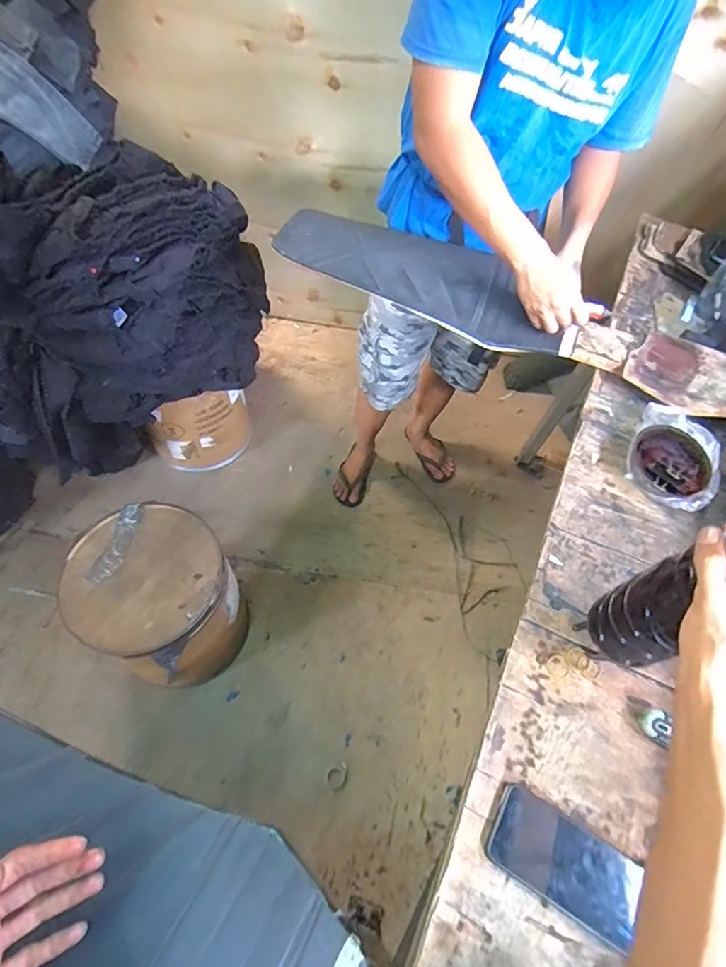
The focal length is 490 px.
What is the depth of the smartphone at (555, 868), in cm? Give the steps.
Opposite edges: (494, 818), (635, 915)
Actual span across the line of sight ≈ 18.0 cm
Span in pixels = sqrt((635 - 494)^2 + (915 - 818)^2) = 171 px
Depth = focal length * actual span / span in pixels = 490 * 18.0 / 171 = 51.6 cm
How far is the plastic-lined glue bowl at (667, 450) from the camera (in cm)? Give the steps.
Opposite edges: (630, 441), (720, 479)
Actual span across the line of sight ≈ 15.6 cm
Span in pixels = sqrt((720 - 630)^2 + (479 - 441)^2) = 98 px
Depth = focal length * actual span / span in pixels = 490 * 15.6 / 98 = 78.0 cm
